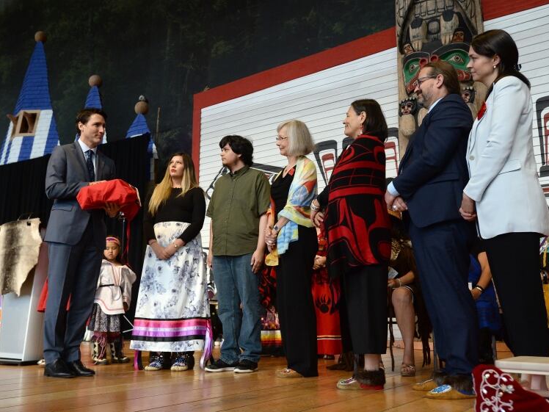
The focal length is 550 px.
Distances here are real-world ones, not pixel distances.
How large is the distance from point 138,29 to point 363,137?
6.71 m

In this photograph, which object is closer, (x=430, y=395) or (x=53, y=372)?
(x=430, y=395)

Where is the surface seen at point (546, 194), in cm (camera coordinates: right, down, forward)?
(231, -9, 466)

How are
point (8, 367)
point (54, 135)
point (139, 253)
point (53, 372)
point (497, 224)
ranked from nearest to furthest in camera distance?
1. point (497, 224)
2. point (53, 372)
3. point (8, 367)
4. point (139, 253)
5. point (54, 135)

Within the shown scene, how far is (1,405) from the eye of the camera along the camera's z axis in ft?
6.50

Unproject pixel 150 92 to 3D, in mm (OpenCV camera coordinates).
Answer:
(-1798, -1633, 7939)

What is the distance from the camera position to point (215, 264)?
323 cm

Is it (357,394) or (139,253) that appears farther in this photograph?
(139,253)

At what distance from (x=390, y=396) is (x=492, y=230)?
2.58 feet

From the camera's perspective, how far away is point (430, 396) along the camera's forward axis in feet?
6.68

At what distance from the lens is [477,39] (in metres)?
2.01

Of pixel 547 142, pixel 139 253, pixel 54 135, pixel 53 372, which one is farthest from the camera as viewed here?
pixel 54 135

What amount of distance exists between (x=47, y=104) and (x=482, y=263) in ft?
26.2

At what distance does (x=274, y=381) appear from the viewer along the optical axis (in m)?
2.62

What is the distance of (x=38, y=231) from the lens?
352 cm

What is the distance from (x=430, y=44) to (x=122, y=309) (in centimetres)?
367

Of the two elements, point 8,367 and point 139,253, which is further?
point 139,253

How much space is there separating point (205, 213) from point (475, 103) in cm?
278

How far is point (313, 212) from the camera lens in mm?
2606

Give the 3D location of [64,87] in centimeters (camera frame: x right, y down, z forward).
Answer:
(-345, -195, 901)

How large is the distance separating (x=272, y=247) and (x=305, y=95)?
3830mm

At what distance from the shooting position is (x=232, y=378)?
9.13 feet

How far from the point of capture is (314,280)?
12.5 ft
